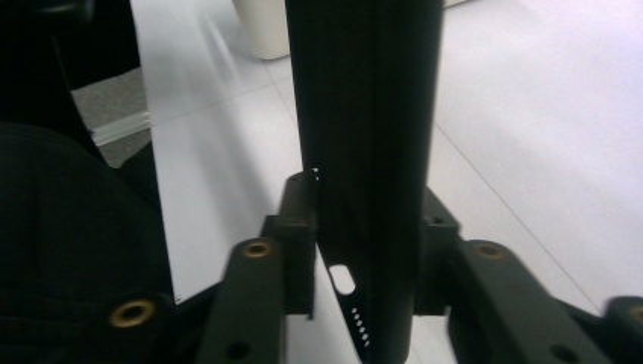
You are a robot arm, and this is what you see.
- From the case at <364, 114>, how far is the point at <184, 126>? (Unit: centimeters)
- 24.1 cm
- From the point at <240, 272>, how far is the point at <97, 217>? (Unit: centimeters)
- 20.4 cm
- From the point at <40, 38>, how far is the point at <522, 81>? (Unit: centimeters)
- 43.4 cm
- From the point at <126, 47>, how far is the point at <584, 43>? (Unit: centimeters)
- 144.7 cm
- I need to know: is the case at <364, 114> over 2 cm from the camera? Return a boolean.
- true
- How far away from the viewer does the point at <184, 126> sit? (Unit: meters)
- 0.265 m
